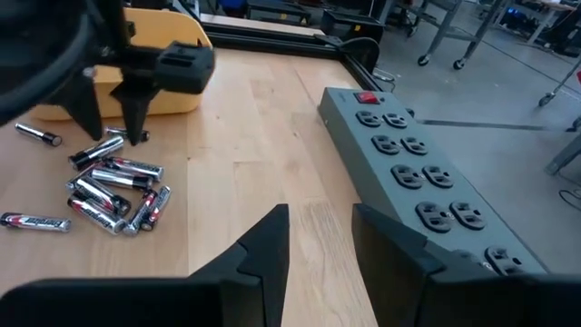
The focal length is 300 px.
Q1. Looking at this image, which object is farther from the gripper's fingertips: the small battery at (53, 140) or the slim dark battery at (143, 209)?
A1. small battery

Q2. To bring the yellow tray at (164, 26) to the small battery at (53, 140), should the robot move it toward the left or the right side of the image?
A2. left

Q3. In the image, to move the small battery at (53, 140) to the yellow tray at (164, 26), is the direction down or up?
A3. up

